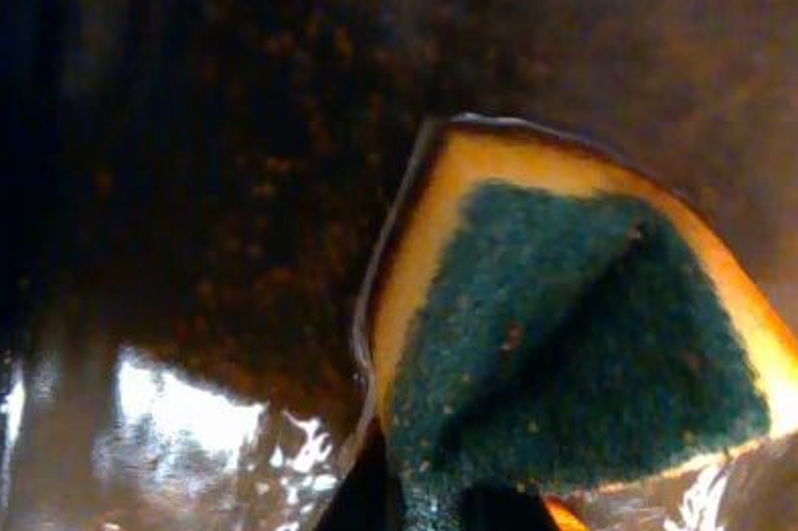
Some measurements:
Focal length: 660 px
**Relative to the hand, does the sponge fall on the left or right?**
Right

